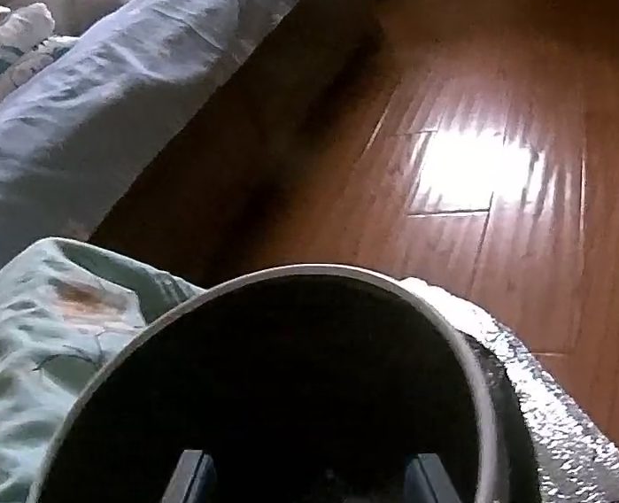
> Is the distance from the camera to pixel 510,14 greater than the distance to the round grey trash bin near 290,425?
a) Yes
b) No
a) Yes
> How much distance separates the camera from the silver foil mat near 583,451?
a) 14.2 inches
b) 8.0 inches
a) 14.2 inches
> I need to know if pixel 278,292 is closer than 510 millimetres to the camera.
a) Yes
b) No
a) Yes
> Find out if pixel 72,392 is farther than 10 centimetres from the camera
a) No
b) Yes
b) Yes
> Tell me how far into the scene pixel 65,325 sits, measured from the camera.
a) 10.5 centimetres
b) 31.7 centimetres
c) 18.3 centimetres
b) 31.7 centimetres
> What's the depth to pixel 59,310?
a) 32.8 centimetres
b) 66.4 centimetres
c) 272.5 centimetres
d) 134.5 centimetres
a) 32.8 centimetres
